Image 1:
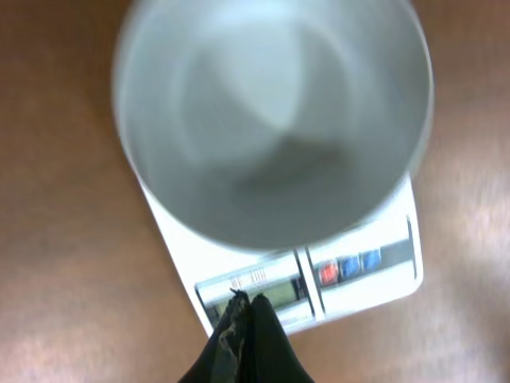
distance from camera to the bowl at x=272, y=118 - 17.5 cm
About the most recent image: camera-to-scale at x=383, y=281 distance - 23.1 cm
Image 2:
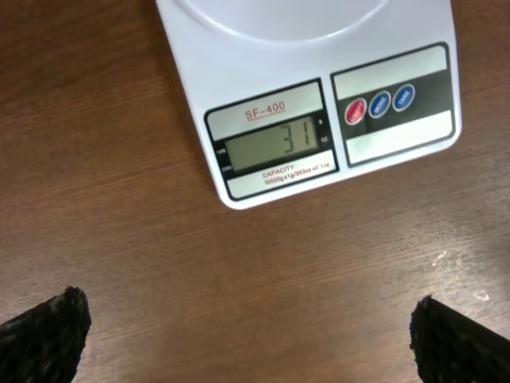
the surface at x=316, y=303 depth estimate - 24.0 cm
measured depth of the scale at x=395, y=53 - 18.9 cm
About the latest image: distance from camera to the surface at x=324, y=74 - 19.0 cm
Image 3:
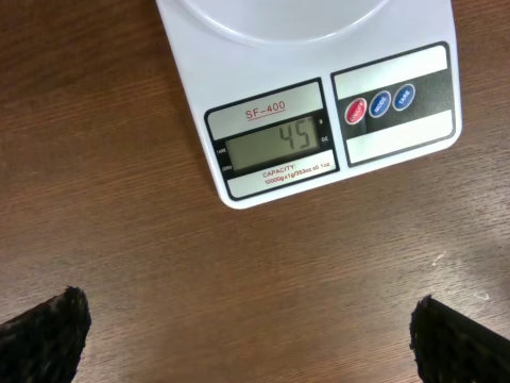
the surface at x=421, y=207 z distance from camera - 23.0 cm
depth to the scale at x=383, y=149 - 20.5 cm
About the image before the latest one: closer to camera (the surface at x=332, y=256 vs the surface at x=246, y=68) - The surface at x=246, y=68
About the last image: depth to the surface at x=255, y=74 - 18.7 cm
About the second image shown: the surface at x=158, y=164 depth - 21.7 cm
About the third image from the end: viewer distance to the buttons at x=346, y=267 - 22.4 cm
